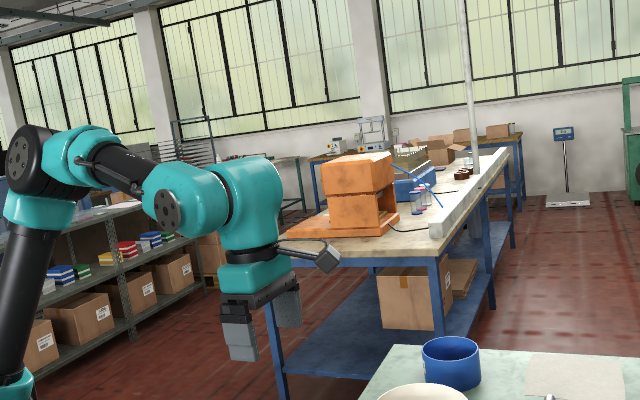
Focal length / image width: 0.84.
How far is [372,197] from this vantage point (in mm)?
2457

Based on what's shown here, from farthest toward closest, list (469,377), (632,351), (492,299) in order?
(492,299)
(632,351)
(469,377)

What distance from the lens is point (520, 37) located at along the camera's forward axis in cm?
663.7

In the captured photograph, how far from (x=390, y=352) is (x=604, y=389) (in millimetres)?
474

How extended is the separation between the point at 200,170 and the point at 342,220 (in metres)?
1.93

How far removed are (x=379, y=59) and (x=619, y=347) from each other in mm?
5142

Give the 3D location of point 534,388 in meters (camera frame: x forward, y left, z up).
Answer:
(1.089, -0.430, -0.378)

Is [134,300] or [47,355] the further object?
[134,300]

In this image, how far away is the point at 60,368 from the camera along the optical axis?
144.56 inches

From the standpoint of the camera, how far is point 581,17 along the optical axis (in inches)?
249.15

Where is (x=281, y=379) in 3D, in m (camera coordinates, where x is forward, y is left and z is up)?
(2.659, 0.189, -0.879)

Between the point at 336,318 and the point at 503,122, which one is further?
the point at 503,122

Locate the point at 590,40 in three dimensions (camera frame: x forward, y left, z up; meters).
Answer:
(6.339, -3.159, 1.862)

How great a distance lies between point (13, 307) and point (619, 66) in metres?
6.92

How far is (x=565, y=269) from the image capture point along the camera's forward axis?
4147 mm

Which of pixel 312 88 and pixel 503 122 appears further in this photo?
pixel 312 88

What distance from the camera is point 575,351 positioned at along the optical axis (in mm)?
2907

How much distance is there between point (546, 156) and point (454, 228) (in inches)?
192.08

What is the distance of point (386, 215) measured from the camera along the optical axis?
269.1 centimetres

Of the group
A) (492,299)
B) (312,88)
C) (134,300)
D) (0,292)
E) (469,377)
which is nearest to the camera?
(0,292)

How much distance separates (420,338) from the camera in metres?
2.76

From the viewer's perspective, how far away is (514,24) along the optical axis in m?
6.63

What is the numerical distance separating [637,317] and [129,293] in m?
3.38
